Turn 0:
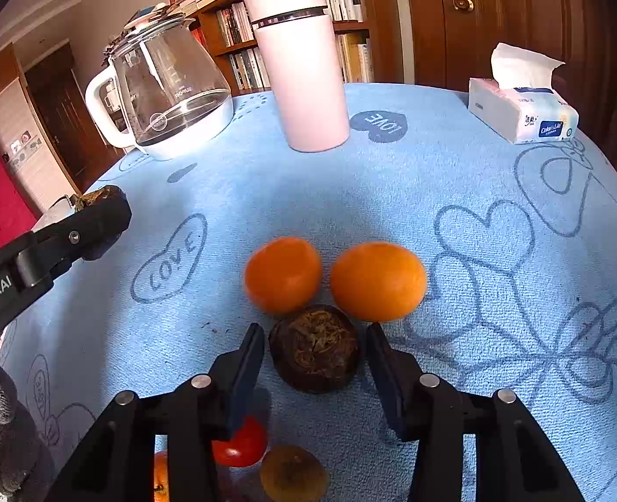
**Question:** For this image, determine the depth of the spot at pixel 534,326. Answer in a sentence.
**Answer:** The spot at pixel 534,326 appears at a camera distance of 98mm.

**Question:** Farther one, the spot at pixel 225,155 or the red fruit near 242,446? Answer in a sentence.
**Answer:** Ranking the spot at pixel 225,155 and the red fruit near 242,446 by depth, the farther comes out as the spot at pixel 225,155.

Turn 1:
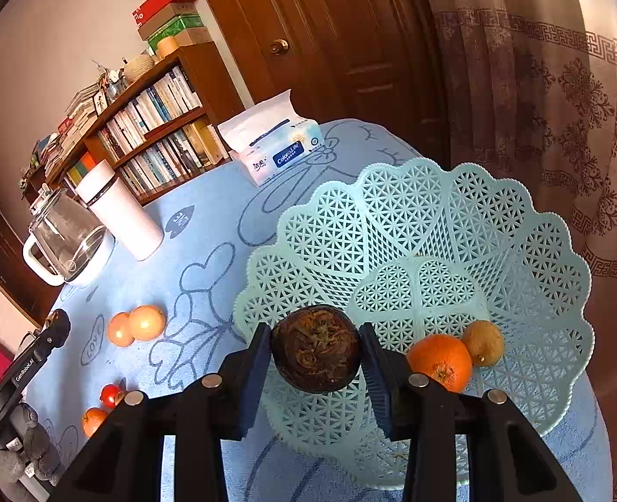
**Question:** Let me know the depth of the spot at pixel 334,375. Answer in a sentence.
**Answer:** The camera is separated from the spot at pixel 334,375 by 100mm.

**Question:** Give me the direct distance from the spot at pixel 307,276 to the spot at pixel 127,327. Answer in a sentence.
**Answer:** Between the spot at pixel 307,276 and the spot at pixel 127,327, the distance is 211mm.

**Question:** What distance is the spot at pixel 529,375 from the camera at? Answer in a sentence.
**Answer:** Seen from the camera, the spot at pixel 529,375 lies at a depth of 93mm.

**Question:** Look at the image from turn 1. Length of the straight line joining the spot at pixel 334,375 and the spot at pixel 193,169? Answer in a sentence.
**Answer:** The direct distance between the spot at pixel 334,375 and the spot at pixel 193,169 works out to 1241mm.

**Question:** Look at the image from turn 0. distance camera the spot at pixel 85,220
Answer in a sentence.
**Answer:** The spot at pixel 85,220 sits 84mm from the camera.

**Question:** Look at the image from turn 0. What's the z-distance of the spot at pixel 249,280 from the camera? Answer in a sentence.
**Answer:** The camera sees the spot at pixel 249,280 at a depth of 123mm.

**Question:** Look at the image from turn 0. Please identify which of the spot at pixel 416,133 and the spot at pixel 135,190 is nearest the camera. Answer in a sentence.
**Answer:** Weighing the spot at pixel 416,133 against the spot at pixel 135,190 for camera distance, the nearer is the spot at pixel 416,133.

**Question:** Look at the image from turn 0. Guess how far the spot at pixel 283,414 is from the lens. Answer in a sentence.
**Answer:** Along the camera's viewing axis, the spot at pixel 283,414 is 105mm out.

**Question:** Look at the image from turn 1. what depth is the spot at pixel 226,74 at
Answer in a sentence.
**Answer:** Measured from the camera, the spot at pixel 226,74 is 905mm away.

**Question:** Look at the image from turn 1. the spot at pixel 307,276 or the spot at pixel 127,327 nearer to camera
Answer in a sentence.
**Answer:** Out of the spot at pixel 307,276 and the spot at pixel 127,327, closest to the camera is the spot at pixel 307,276.

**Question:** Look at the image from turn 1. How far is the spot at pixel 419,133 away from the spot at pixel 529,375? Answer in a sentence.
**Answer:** Taking depth into account, the spot at pixel 419,133 and the spot at pixel 529,375 are 1101mm apart.

